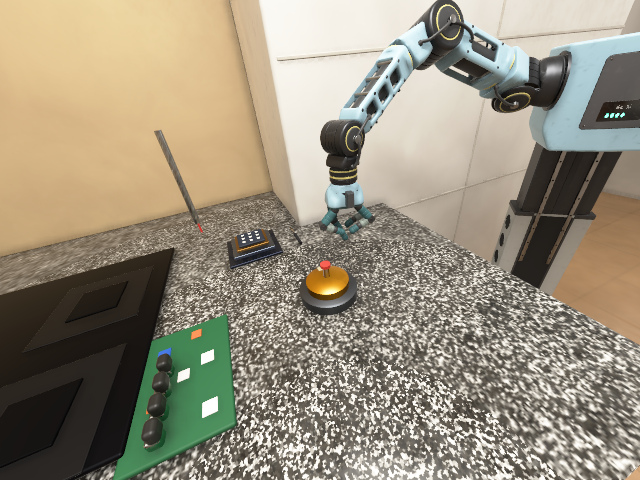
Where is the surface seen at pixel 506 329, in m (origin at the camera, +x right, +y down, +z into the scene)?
(0.382, 0.184, 0.489)

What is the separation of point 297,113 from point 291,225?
1.360 feet

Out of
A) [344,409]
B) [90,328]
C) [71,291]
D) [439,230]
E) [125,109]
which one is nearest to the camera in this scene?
[344,409]

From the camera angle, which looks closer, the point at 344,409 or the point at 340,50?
the point at 344,409

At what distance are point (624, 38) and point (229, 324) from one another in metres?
1.034

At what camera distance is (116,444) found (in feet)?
1.248

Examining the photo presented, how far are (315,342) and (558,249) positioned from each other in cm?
97.2

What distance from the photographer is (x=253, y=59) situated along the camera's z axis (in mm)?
876

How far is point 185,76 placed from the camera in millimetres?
1012

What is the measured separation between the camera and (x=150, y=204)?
1.178 m

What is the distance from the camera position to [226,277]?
0.744m

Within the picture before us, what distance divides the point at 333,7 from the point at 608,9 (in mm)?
1350

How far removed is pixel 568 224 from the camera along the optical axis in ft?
2.697

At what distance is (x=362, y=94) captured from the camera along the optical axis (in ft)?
1.524

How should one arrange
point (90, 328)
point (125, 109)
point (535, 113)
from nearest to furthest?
point (90, 328) → point (535, 113) → point (125, 109)

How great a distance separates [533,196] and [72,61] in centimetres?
172.3

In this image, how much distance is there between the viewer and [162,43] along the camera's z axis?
94.2 centimetres

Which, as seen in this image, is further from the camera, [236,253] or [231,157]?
[231,157]

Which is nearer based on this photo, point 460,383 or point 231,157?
point 460,383

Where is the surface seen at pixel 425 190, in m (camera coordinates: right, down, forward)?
(0.505, -0.237, 1.141)

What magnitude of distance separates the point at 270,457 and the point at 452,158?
1.246 meters

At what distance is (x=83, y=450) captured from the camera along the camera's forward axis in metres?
0.375

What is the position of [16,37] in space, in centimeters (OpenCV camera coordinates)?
(-102.7, -68.5, 80.6)
